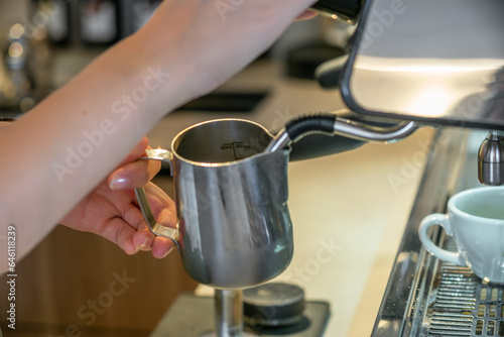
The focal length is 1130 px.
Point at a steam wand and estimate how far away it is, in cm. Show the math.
Pixel: (339, 128)
Opposite edges: (276, 134), (417, 126)
Apparent size = √((417 - 276)² + (134 - 126)²) = 141 px
Real size ≈ 9.2 cm
Depth = focal length · real size / apparent size = 1130 · 9.2 / 141 = 73.7 cm
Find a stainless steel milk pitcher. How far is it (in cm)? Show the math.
Pixel: (227, 204)
Opposite edges: (211, 121), (243, 287)
Apparent size = √((243 - 211)² + (287 - 121)²) = 169 px
Real size ≈ 11.6 cm
Depth = focal length · real size / apparent size = 1130 · 11.6 / 169 = 77.6 cm
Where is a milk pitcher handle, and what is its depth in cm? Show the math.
Pixel: (145, 203)
Opposite edges: (152, 148), (158, 235)
Apparent size = √((158 - 152)² + (235 - 148)²) = 87 px
Real size ≈ 6.3 cm
Depth = focal length · real size / apparent size = 1130 · 6.3 / 87 = 81.8 cm
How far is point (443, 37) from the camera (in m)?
0.72
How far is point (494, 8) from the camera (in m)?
0.74
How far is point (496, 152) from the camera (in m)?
0.79
